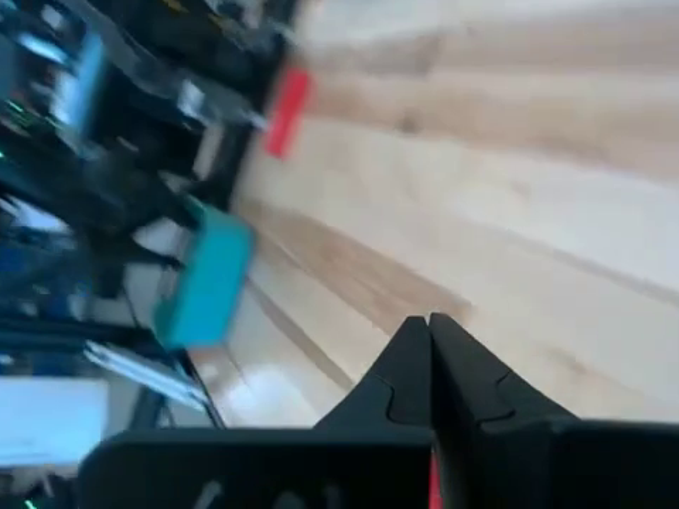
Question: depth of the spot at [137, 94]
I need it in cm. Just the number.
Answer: 85.6

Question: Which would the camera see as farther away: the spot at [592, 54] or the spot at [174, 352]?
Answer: spot at [174, 352]

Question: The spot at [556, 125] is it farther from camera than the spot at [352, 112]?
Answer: no

